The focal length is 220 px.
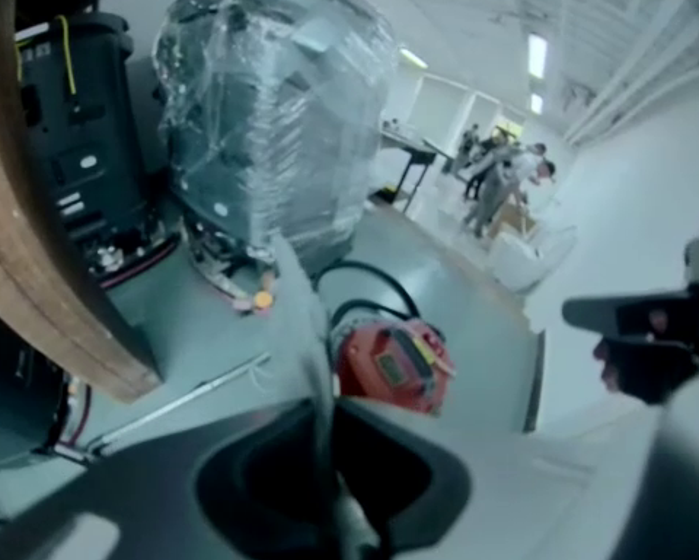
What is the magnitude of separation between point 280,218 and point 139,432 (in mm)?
792

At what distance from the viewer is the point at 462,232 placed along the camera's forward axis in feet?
9.185

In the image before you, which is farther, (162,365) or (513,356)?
(513,356)

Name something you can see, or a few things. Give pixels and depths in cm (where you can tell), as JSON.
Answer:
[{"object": "thin sheet", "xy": [309, 339]}, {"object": "red vacuum cleaner", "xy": [392, 365], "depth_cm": 36.7}]

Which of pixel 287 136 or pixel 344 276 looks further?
pixel 344 276

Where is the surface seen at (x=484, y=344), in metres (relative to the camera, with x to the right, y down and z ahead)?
(0.776, 0.359, 1.144)

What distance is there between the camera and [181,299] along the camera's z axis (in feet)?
2.402

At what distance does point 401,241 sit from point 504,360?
102.6 cm

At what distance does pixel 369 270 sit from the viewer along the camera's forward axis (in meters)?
1.222

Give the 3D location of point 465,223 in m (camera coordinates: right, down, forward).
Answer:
(1.716, -0.832, 3.077)

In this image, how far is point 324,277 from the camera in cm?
107.0

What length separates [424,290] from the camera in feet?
4.165

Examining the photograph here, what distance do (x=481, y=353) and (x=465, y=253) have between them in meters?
1.565

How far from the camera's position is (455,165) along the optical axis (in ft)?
15.597

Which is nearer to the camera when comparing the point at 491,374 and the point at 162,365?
the point at 162,365

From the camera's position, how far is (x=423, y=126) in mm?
4935

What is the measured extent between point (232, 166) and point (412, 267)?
1163 millimetres

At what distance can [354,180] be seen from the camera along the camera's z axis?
786 millimetres
